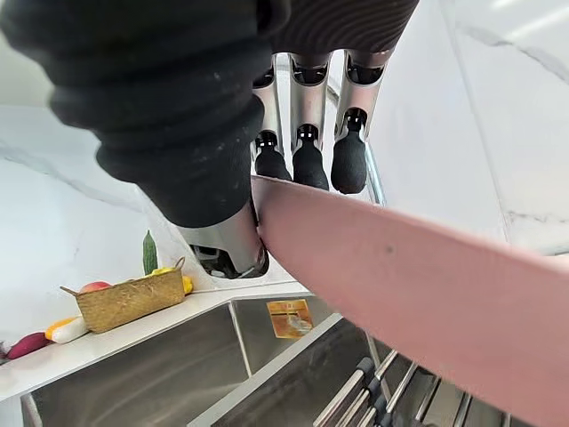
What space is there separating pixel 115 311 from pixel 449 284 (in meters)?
0.82

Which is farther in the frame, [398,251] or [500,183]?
[500,183]

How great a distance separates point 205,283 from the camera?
860 millimetres

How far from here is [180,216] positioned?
0.07m

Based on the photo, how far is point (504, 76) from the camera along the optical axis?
0.36m

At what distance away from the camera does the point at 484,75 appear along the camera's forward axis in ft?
1.23

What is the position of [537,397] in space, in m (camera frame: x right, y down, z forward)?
(0.049, 0.033, 0.049)

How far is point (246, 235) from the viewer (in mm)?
84

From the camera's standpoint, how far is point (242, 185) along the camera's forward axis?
0.07m

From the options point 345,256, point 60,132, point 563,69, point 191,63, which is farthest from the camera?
point 60,132

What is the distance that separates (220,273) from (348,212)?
4.7 cm

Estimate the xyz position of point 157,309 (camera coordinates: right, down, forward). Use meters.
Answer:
(-0.335, 0.241, 0.753)

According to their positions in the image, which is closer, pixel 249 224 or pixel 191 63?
pixel 191 63

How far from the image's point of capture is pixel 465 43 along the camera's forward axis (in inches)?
15.24

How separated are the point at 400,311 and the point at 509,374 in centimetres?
2.2

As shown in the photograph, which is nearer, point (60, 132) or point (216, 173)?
point (216, 173)

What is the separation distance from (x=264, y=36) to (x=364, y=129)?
6.9 cm

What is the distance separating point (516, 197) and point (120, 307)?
85.0 centimetres

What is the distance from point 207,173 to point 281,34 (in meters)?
0.04

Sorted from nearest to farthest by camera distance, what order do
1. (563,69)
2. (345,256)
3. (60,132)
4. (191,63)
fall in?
(191,63) → (345,256) → (563,69) → (60,132)

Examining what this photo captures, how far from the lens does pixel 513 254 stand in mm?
52

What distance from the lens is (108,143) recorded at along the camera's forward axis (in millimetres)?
55

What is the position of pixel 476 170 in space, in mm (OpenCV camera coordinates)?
(283, -75, 383)
